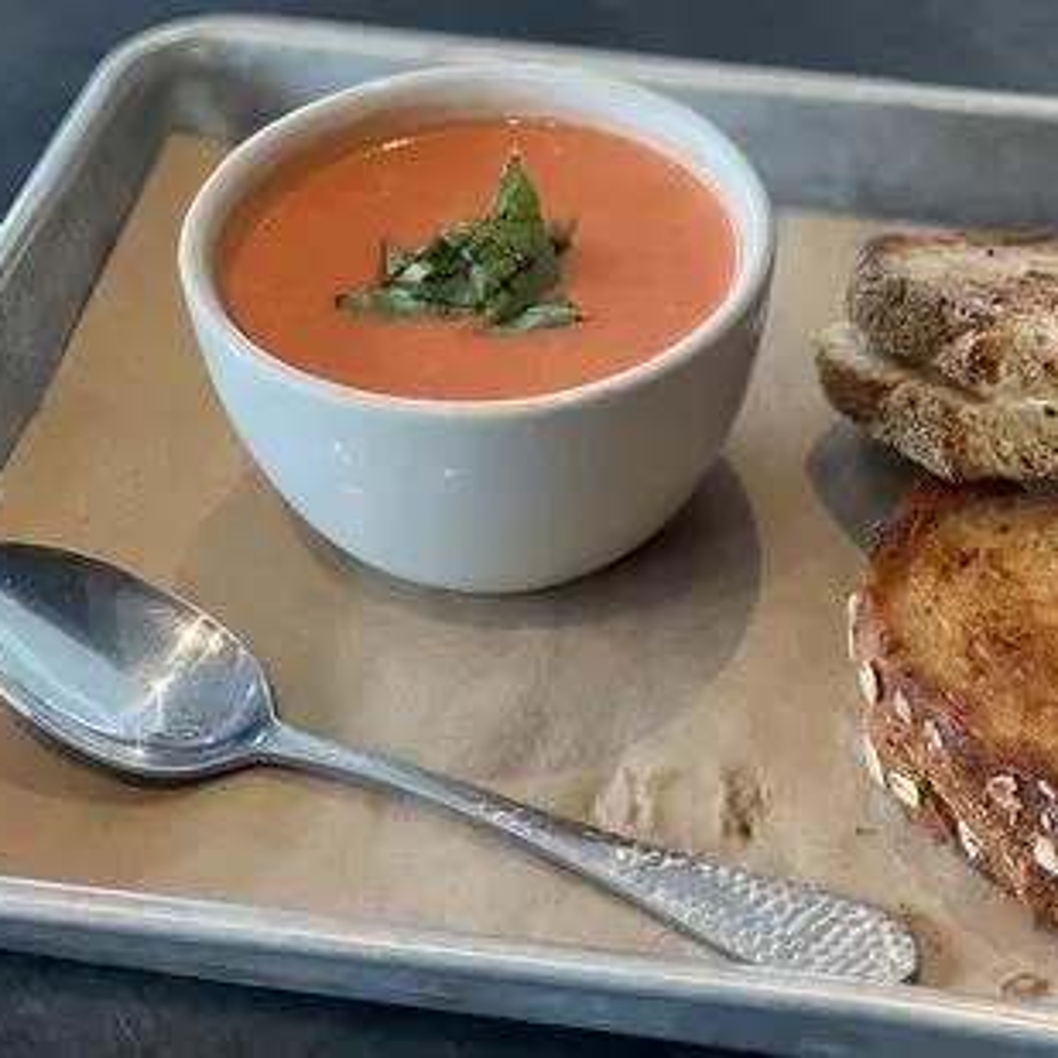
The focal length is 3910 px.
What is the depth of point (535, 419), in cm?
67.5
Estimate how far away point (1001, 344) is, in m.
0.717
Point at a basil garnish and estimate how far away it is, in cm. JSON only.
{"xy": [481, 265], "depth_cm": 69.2}
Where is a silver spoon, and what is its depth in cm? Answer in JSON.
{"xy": [224, 717], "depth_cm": 68.6}
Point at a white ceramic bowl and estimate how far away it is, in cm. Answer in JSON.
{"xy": [487, 450], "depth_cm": 67.8}
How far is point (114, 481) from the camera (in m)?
0.742
